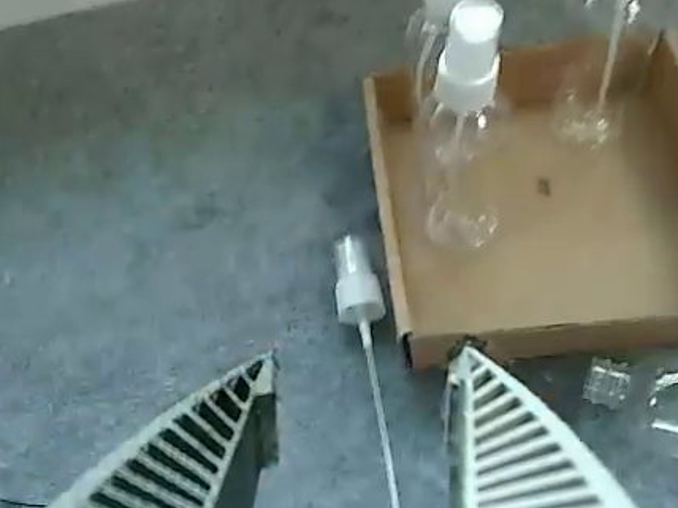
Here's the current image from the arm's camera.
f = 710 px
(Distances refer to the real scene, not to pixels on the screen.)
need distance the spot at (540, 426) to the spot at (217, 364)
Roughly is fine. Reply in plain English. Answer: They're about 262 millimetres apart.
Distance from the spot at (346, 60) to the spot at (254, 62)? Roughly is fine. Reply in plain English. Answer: It comes to 58 millimetres.
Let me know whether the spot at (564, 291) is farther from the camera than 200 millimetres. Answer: Yep
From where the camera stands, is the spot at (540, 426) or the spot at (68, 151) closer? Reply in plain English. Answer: The spot at (540, 426) sits closer.
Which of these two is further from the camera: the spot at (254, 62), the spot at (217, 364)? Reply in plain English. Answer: The spot at (254, 62) is deeper.
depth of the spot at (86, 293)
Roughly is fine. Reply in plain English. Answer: Close to 381 millimetres.
